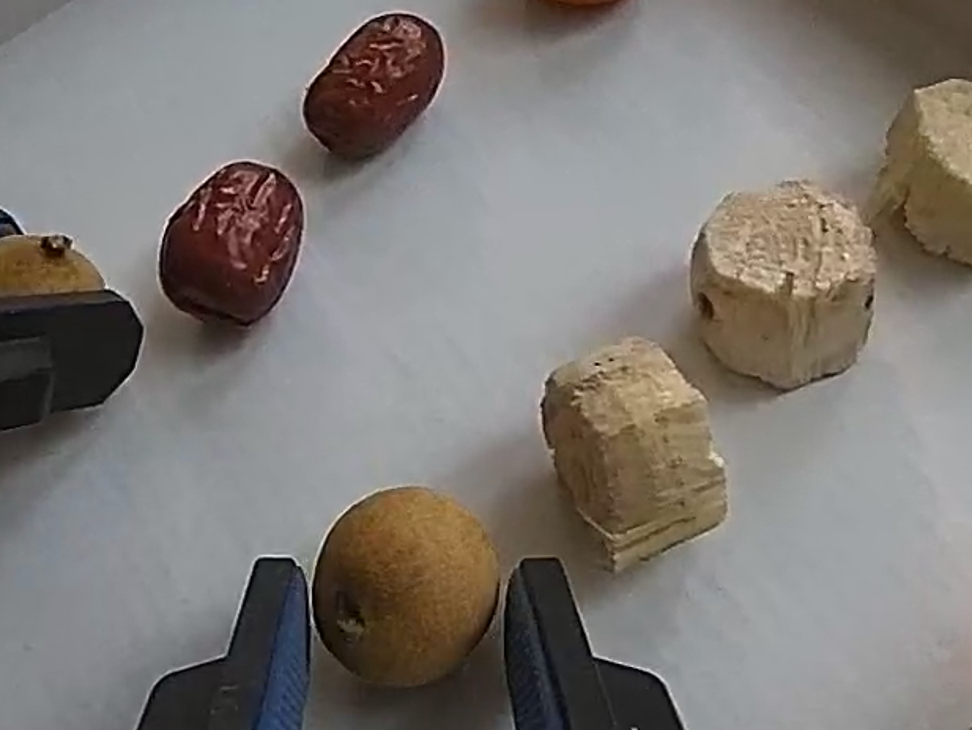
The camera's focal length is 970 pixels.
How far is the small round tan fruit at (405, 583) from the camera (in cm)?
12.2
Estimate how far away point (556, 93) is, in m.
0.172
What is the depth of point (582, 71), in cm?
17.3
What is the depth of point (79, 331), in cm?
13.9
